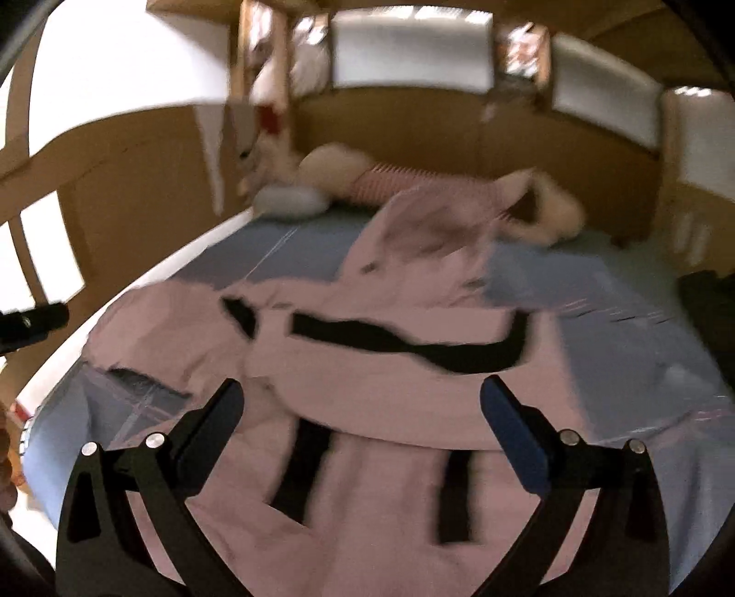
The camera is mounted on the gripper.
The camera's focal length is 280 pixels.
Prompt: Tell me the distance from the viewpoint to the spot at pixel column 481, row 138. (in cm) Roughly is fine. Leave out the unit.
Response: 98

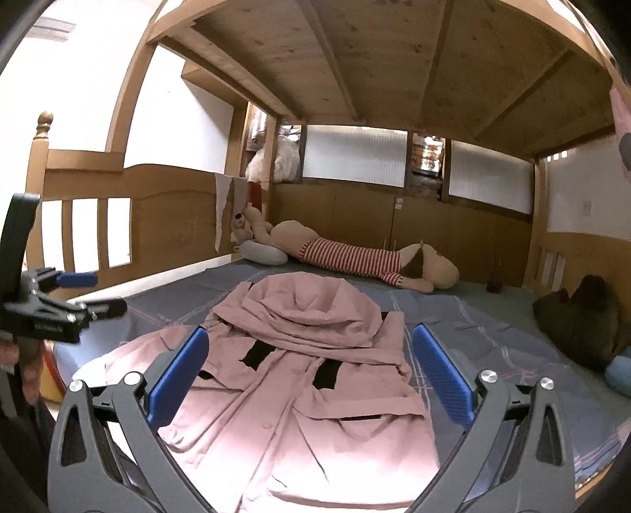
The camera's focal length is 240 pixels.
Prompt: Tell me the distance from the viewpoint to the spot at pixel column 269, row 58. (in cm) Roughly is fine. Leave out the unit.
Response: 76

